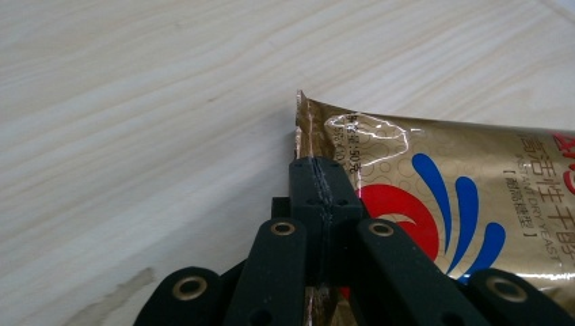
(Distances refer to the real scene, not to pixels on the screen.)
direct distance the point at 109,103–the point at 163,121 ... 2.8 cm
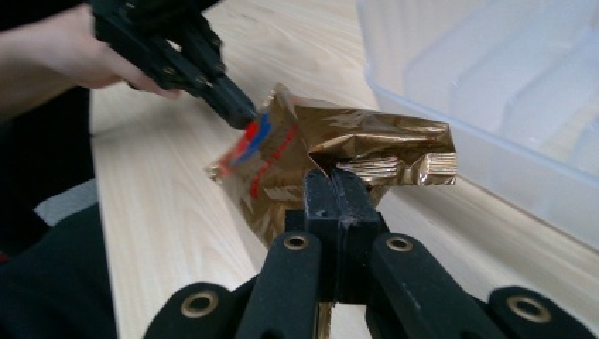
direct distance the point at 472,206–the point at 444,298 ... 13.2 cm
